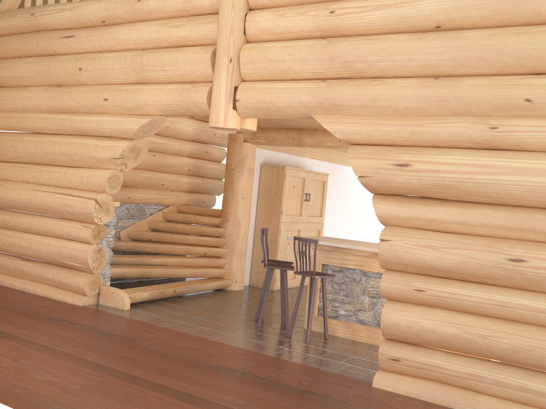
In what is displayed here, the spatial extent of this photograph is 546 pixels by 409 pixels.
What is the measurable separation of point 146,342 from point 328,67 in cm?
376

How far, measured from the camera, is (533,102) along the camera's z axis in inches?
225

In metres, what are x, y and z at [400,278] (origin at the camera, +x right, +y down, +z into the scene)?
(1.29, 0.75, 6.35)

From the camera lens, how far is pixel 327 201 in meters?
14.9

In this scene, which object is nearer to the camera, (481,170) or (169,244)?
(481,170)

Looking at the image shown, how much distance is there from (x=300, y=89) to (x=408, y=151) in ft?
4.87

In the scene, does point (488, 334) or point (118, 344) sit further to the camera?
point (118, 344)

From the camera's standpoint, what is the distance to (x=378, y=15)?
6636 millimetres

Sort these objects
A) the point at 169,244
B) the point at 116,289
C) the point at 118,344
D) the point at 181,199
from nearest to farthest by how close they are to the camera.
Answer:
the point at 118,344 → the point at 116,289 → the point at 169,244 → the point at 181,199

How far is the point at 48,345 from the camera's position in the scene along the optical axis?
6.62 meters

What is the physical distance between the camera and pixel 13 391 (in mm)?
5166

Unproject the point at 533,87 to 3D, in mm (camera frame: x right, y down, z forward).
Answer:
(2379, -1075, 5722)

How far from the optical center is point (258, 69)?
7.40 metres

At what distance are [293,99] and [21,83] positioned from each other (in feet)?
17.2

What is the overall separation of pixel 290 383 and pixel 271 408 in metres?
0.80

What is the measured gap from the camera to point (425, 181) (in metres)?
6.17

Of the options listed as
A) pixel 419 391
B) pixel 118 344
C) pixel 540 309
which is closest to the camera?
pixel 540 309

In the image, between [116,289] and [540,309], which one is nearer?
[540,309]

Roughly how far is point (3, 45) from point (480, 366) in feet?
28.8

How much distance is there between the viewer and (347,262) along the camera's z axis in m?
8.48

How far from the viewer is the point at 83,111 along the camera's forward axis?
29.9 feet

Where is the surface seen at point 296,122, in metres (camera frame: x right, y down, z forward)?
(0.38, -1.33, 10.02)

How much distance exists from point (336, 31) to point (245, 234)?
5.47 meters
